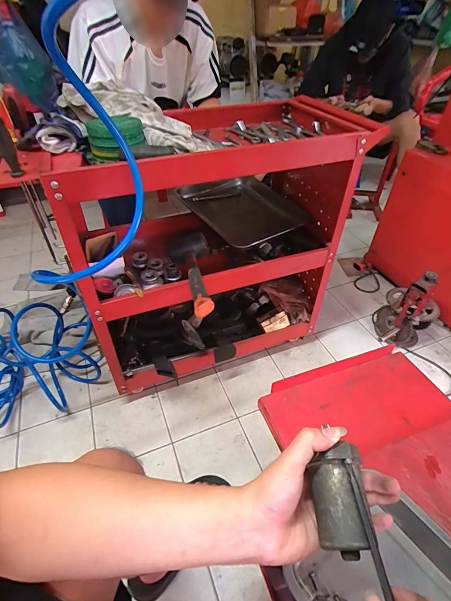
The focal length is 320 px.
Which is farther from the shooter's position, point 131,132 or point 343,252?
point 343,252

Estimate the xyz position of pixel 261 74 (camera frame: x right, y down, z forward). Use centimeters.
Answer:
(24.8, -155.8, 223.6)

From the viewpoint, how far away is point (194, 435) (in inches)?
36.18

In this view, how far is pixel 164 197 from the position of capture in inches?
78.67

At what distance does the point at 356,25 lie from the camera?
145.1 centimetres

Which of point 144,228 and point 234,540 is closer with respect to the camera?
point 234,540

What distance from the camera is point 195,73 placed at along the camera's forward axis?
4.012ft

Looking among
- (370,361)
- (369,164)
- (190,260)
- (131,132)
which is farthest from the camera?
(369,164)

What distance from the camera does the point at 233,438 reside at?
0.922m

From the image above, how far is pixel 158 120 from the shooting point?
2.144 ft

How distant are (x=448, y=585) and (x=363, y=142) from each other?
78.2cm

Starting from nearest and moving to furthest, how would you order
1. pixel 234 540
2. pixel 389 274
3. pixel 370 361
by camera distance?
pixel 234 540, pixel 370 361, pixel 389 274

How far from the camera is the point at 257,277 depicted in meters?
0.859

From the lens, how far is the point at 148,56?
3.672 ft

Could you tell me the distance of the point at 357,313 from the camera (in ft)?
4.164

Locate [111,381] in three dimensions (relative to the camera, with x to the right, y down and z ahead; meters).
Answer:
(-0.371, 0.264, 1.049)

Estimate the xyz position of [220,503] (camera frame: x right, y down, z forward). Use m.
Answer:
(-0.004, 0.186, 0.296)

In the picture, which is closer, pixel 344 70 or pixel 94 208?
pixel 344 70

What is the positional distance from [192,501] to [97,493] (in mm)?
87

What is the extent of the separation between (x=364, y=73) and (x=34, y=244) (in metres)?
1.867

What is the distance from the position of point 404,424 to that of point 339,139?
0.587 m

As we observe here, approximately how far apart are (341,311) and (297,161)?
2.470 ft

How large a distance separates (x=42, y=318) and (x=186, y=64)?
1.150 meters
